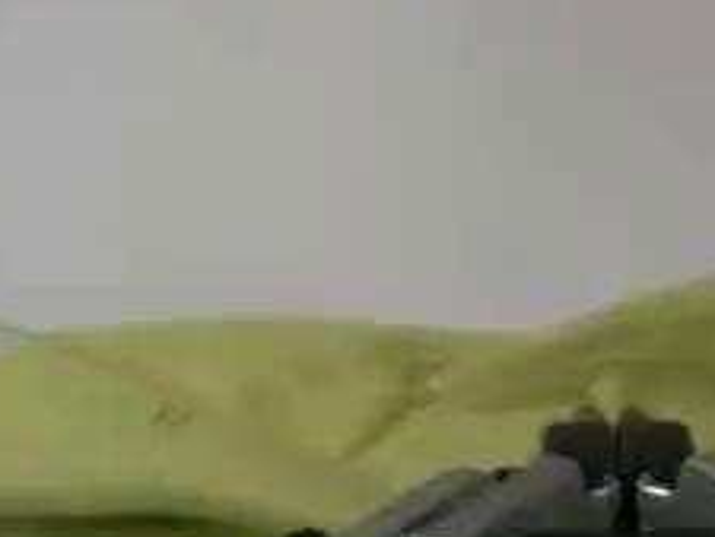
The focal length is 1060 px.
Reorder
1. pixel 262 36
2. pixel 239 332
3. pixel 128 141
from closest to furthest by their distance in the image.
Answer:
pixel 239 332 < pixel 128 141 < pixel 262 36

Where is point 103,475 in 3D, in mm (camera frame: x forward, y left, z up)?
(291, 62, -52)

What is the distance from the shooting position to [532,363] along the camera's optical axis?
0.984 ft

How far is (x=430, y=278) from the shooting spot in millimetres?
351

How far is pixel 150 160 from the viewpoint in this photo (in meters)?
0.445

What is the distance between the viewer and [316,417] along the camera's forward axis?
308 millimetres

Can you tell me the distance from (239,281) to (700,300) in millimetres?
156

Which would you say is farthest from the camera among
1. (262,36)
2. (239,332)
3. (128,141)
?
(262,36)

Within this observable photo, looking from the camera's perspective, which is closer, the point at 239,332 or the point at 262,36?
the point at 239,332

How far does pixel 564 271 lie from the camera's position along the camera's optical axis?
1.117ft

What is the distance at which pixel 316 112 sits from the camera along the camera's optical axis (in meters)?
0.455

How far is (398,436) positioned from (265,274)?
0.306 ft

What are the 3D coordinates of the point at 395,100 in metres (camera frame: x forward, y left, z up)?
(0.451, -0.017, 0.071)

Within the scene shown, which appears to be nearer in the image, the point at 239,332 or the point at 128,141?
the point at 239,332

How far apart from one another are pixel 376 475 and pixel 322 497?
19 mm

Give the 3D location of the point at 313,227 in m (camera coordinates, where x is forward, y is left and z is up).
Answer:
(0.387, 0.014, 0.015)

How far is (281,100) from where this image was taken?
46.7 cm

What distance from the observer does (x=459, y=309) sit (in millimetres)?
336

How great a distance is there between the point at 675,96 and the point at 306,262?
167mm

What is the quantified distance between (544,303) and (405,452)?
0.230 ft

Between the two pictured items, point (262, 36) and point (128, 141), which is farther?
point (262, 36)

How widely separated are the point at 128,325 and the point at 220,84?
0.166 meters

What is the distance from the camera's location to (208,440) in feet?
0.969
